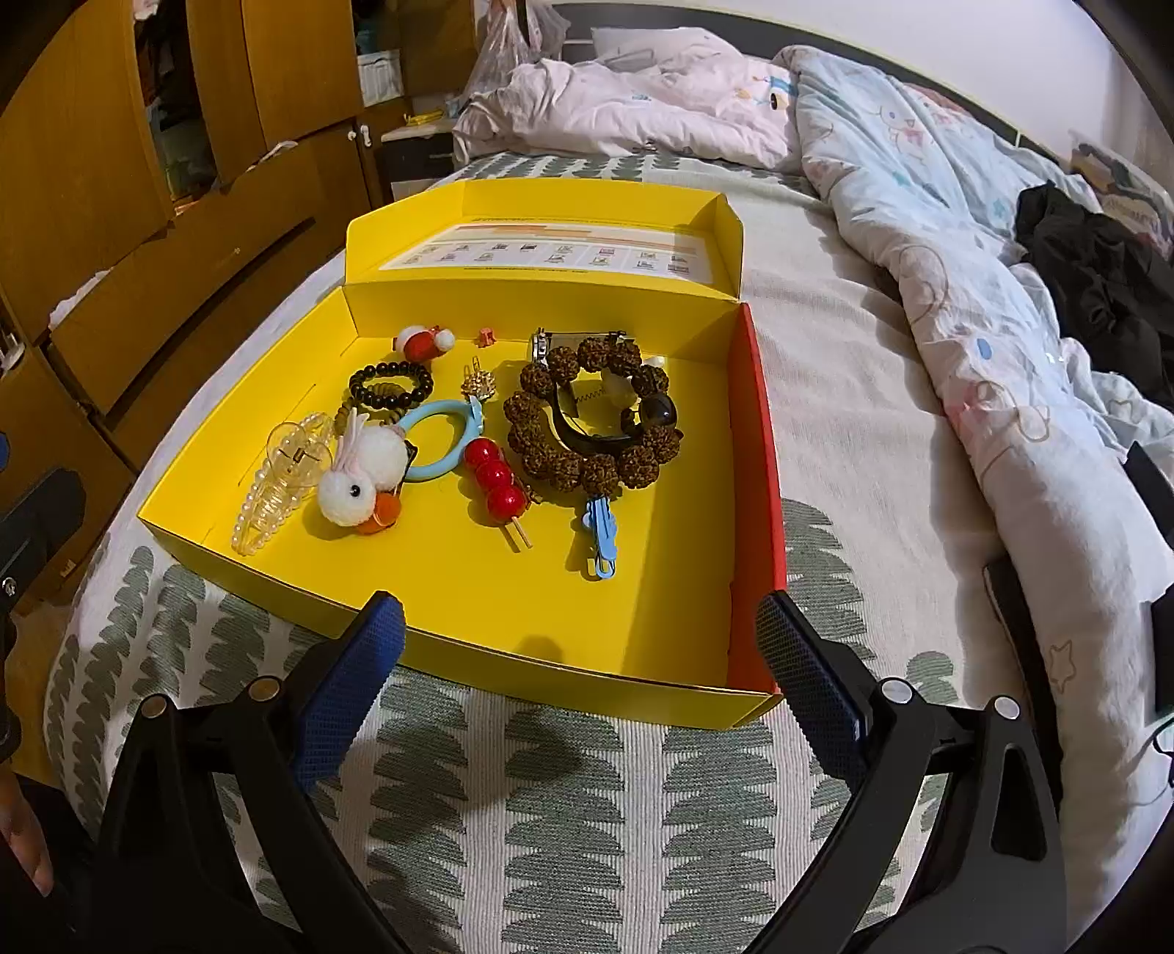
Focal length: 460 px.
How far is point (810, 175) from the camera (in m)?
0.594
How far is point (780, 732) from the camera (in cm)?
15.4
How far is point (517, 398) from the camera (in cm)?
23.9
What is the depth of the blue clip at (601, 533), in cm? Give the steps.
True size ≈ 3.8 cm
Edge pixels: (595, 498), (609, 577)
Size in the image = √((609 − 595)² + (577 − 498)²) = 80 px
Depth = focal length × true size / size in the image = 460 × 3.8 / 80 = 21.9 cm
